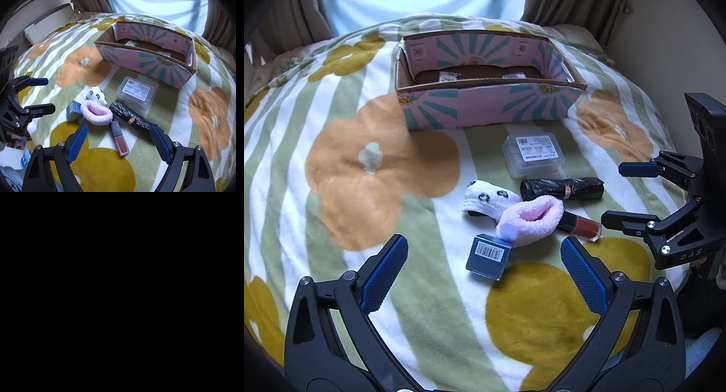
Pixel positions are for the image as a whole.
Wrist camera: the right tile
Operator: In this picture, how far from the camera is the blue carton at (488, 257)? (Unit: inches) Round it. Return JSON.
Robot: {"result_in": 7}
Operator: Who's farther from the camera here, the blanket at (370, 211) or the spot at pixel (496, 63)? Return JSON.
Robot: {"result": "spot at pixel (496, 63)"}
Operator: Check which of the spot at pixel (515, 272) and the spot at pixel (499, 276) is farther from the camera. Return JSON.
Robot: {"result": "spot at pixel (515, 272)"}
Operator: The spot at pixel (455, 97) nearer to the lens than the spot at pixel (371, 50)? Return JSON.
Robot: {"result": true}
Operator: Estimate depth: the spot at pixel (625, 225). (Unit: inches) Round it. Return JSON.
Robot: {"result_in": 5}
